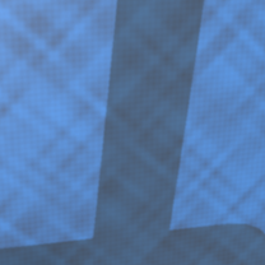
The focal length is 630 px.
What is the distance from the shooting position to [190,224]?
0.468ft

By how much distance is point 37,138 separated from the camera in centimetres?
12.2

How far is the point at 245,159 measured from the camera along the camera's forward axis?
13.9 centimetres

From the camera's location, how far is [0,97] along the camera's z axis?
11.7 centimetres

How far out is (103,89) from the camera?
0.400 feet

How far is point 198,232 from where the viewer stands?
0.14m
